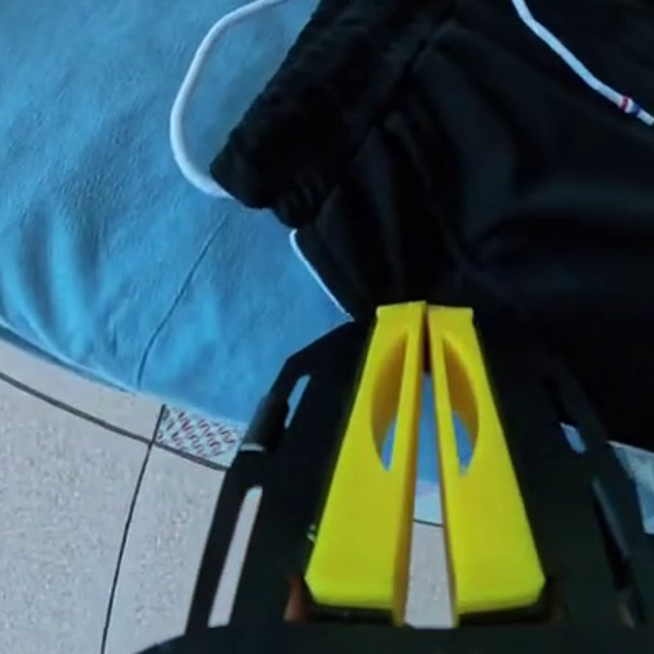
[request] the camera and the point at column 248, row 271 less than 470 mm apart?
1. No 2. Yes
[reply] 2
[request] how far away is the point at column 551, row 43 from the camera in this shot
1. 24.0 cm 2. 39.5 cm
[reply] 1
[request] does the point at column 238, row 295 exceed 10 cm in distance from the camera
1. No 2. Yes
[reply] 2
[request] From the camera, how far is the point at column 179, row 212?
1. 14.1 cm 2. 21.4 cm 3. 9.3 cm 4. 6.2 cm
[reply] 2
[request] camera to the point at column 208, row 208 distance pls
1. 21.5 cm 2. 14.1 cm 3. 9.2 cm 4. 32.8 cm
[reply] 1
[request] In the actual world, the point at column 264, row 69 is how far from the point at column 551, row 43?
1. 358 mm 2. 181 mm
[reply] 2
